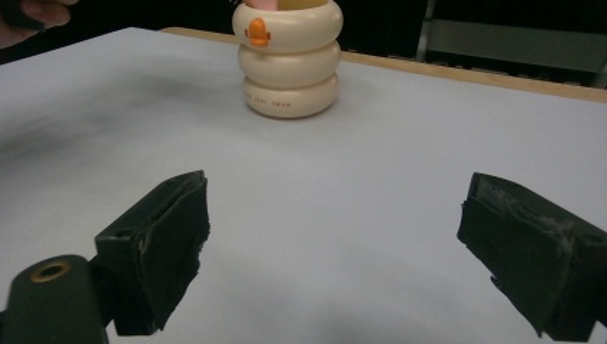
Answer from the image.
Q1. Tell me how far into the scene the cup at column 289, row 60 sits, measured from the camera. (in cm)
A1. around 27.3 centimeters

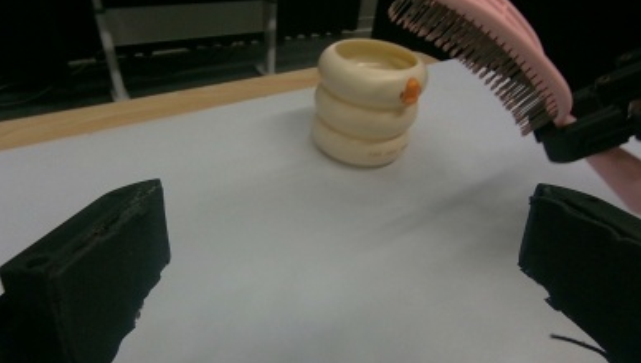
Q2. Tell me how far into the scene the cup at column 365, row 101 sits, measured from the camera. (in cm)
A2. around 31.2 centimeters

